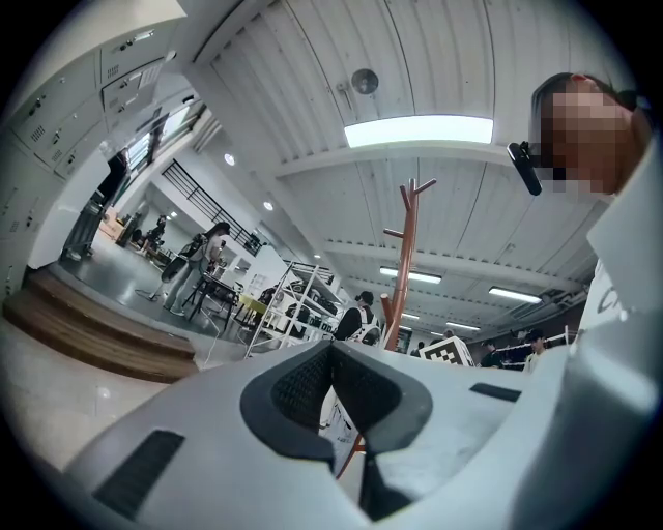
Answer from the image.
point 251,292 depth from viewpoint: 593 cm
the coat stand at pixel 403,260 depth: 43 cm
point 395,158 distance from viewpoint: 148 cm
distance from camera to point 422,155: 117 cm
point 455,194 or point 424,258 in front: point 455,194
